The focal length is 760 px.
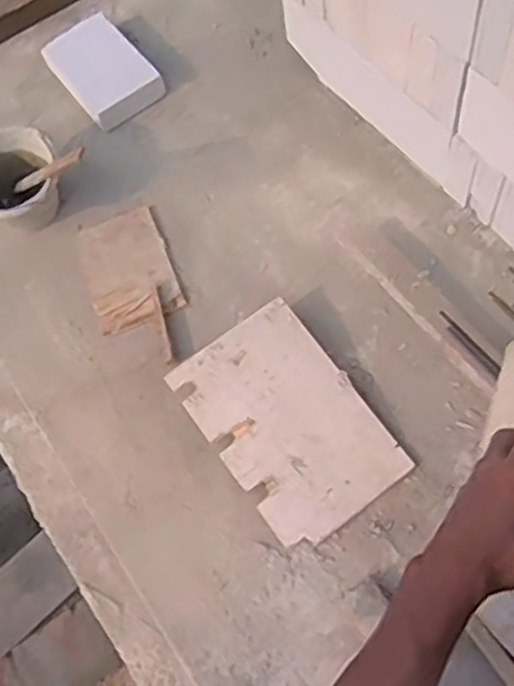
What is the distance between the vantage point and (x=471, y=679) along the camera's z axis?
128.7 centimetres

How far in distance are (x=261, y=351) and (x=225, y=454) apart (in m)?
0.22

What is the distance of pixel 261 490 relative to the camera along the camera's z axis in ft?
4.91

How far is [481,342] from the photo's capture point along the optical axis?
5.176 ft

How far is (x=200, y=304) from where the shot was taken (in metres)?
1.73

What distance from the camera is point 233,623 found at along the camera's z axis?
56.45 inches

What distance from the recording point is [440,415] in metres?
1.52

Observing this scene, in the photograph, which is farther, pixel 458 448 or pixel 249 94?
pixel 249 94

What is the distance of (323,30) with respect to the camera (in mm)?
1797

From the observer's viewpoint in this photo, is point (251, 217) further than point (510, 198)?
Yes

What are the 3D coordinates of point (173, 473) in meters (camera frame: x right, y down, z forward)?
(-0.168, 0.263, 1.550)

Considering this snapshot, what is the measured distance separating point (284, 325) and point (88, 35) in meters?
1.00

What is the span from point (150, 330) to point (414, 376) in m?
0.58

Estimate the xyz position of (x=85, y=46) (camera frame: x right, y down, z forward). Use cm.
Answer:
(-45.2, -78.0, 197.6)

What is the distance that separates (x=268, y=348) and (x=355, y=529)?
0.40 m

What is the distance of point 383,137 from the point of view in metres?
1.84

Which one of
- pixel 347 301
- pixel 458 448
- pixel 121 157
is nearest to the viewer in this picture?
pixel 458 448

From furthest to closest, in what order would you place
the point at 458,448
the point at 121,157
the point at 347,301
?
the point at 121,157 > the point at 347,301 > the point at 458,448

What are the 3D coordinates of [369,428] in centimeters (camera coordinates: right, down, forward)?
(22.5, 17.0, 153.2)

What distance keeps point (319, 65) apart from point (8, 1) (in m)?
0.93

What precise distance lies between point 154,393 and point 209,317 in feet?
0.72

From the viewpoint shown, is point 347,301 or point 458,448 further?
point 347,301

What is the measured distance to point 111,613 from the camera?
4.813 feet
